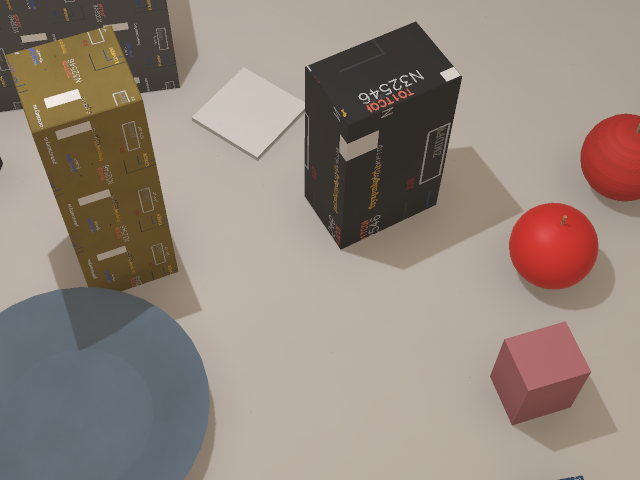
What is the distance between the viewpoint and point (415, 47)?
721 mm

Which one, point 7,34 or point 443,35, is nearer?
point 7,34

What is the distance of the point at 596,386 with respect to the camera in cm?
75.7

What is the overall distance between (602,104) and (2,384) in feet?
1.89

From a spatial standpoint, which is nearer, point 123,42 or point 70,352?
point 70,352

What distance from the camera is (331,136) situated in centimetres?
72.2

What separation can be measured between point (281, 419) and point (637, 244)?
13.15 inches

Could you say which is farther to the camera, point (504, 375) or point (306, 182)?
point (306, 182)

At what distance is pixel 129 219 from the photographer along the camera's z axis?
2.364 ft

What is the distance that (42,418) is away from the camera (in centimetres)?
73.2

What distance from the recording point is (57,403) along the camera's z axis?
2.423ft

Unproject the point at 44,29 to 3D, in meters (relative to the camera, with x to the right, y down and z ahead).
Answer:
(-0.228, -0.175, 0.819)

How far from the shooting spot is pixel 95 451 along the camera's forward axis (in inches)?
28.31

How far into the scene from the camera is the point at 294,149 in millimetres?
875

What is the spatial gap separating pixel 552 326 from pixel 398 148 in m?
0.17

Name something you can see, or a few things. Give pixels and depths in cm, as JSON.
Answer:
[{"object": "tile", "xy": [250, 113], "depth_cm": 88.9}, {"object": "block", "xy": [539, 372], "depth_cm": 69.3}]

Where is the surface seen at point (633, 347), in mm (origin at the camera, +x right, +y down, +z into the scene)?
(246, 84, 776)

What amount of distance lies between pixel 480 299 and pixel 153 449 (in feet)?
0.93
